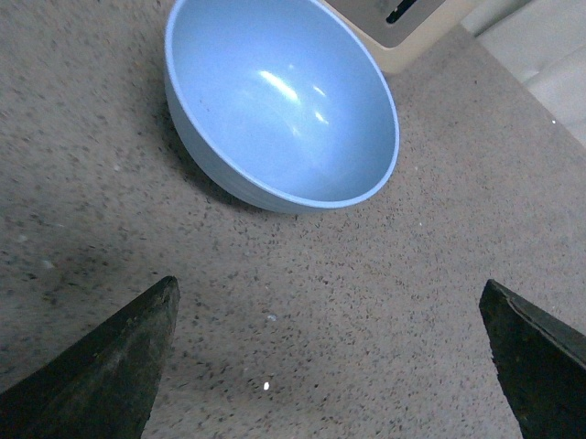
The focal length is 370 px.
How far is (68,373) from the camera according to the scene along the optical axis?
65 millimetres

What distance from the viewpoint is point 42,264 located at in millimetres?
154

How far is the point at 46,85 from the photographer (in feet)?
0.59

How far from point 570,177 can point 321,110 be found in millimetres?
451

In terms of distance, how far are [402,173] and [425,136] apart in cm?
6.5

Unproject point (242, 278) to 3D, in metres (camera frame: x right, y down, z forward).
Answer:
(-0.027, 0.029, 0.199)

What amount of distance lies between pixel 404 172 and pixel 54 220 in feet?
0.83

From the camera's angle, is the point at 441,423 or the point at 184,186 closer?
the point at 184,186

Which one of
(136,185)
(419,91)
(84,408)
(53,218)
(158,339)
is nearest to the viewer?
(84,408)

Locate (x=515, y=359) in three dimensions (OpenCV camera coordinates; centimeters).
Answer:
(5.3, 3.2, 8.6)

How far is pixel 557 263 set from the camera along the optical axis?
0.40 meters

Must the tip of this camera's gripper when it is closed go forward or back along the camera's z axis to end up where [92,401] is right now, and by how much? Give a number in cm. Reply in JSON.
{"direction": "back", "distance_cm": 3.7}

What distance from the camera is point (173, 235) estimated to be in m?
0.19

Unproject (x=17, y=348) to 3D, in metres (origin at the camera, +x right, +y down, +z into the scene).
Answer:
(-0.107, 0.048, 0.141)

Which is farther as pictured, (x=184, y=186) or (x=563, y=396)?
(x=184, y=186)

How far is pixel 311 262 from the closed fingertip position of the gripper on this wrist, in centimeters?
12.6

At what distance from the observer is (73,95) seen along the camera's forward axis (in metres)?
0.18

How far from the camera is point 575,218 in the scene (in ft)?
1.54

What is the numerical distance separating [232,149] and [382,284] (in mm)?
135

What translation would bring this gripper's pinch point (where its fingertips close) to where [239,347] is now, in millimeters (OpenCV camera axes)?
(-37, 44, 84)

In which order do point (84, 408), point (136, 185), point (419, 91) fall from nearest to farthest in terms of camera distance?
point (84, 408)
point (136, 185)
point (419, 91)

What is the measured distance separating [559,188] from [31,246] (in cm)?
56.6

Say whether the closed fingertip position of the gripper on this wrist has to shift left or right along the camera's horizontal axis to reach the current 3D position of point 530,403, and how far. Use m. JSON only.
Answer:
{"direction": "right", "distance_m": 0.043}

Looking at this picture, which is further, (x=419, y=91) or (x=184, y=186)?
(x=419, y=91)

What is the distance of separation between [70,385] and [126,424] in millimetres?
21

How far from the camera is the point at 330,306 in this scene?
223 mm

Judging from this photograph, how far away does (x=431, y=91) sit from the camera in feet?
1.25
